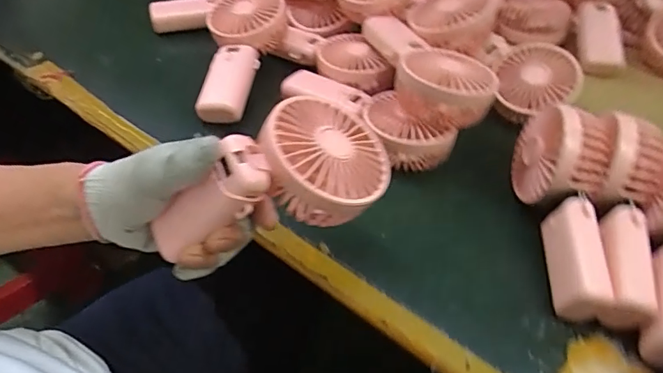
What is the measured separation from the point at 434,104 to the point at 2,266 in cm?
110.1

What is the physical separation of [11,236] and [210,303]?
0.206 metres

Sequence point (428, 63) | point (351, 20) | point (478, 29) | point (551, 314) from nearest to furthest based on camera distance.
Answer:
point (551, 314) < point (428, 63) < point (478, 29) < point (351, 20)

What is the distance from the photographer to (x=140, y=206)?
11.93 inches

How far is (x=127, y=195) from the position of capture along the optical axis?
11.78 inches

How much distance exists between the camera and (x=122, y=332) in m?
0.452

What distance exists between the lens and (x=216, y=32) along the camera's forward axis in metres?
0.528

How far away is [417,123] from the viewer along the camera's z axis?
1.441 feet

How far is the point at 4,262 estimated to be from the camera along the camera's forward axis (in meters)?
1.073

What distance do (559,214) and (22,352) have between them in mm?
436

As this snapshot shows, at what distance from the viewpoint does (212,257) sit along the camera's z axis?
1.011 ft

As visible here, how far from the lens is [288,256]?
1.241ft

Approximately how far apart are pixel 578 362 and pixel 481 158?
0.679ft

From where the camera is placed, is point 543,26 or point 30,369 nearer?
point 30,369

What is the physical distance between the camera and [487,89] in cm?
40.6

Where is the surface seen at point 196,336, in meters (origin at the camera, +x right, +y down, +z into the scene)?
(-0.136, 0.152, 0.477)

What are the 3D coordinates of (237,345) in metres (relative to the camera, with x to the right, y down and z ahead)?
(-0.097, 0.164, 0.487)

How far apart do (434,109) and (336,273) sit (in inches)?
6.64

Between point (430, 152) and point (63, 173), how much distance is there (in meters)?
0.295

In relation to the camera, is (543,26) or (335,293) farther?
(543,26)

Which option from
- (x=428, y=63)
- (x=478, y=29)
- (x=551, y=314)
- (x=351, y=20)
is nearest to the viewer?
(x=551, y=314)

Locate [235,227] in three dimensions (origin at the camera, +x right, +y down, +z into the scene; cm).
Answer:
(-6.1, 2.6, 30.1)

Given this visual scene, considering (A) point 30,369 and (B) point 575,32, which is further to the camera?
(B) point 575,32
